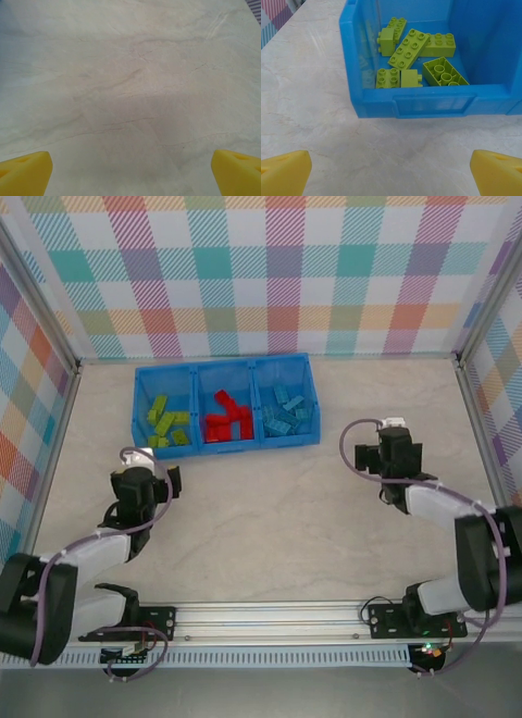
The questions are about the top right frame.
I'm about to grab the green legos at (418, 53). How wide is it in mm? Leave out the unit.
Answer:
33
What is the longest dimension of the green legos at (418, 53) in mm? Leave out the unit.
Answer:
62
